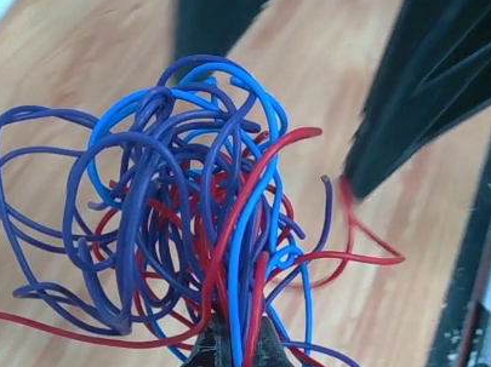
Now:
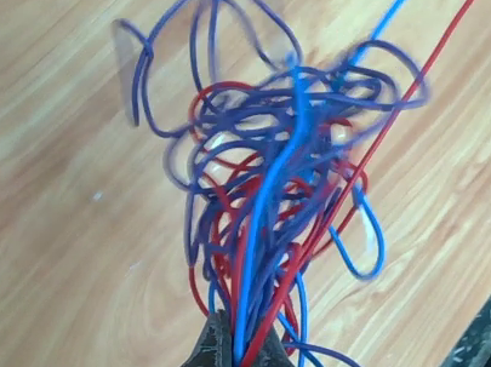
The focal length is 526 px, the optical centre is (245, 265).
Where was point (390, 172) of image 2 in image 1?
hidden
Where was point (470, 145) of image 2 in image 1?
[341, 307]
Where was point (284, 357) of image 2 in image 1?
on the gripper
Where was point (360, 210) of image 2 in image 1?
out of view
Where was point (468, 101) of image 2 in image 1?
[326, 274]
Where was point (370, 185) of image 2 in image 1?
out of view
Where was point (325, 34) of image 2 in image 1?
hidden
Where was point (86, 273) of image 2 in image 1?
out of view
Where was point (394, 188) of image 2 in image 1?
hidden
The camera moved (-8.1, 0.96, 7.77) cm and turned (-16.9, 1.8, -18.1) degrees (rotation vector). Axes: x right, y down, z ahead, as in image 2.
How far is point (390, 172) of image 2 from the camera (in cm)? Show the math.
In image 1: hidden, so can't triangulate
Depth ≈ 32.9 cm
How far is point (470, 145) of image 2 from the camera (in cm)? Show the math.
In image 1: (341, 307)
Lens distortion: small
Corrected for the turn = (341, 307) rotated by (16.9, -1.8, 18.1) degrees = (332, 179)
Parallax in x = 332 - 470 = -138 px
Pixels from centre = 332 - 245 = 87 px
Depth = (focal length × move right - pixels from centre × move ahead) / parallax = (526 × (-8.1) - 87 × 7.77) / (-138) = (-4260.6 - 675.99) / (-138) = -4936.59 / (-138) = 35.8 cm
